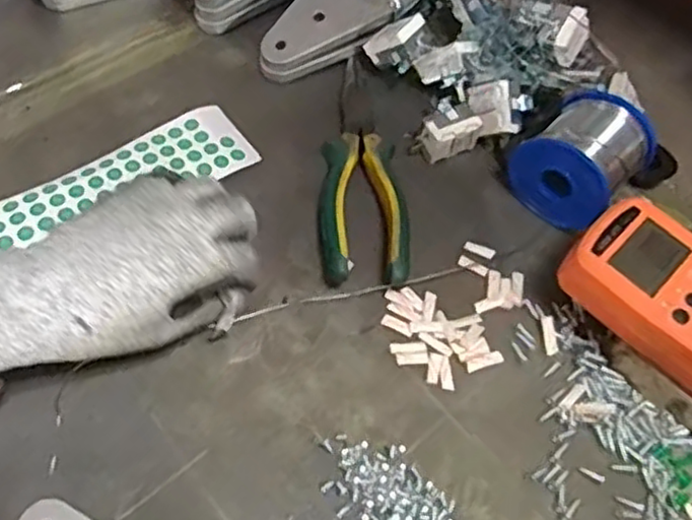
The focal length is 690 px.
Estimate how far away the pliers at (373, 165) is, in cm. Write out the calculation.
Edges: (348, 60), (348, 277)
Real size parallel to the image plane ≈ 14.6 cm
Size in pixels = 277 - 60 = 217 px
Distance from the camera = focal length · real size / size in pixels = 690 · 14.6 / 217 = 46.4 cm
